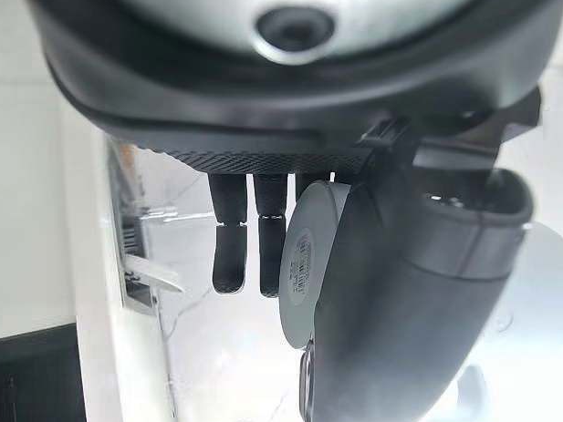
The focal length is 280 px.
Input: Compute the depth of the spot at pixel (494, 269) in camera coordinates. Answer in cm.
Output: 5.0 cm
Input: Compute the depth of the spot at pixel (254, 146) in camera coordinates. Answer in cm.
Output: 6.6 cm
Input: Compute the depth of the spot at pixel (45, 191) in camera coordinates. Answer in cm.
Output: 43.0 cm
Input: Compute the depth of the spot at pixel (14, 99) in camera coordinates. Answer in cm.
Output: 46.3 cm
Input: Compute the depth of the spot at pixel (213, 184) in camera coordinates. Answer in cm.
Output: 14.5 cm
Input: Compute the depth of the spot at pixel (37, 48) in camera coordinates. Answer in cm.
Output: 49.9 cm
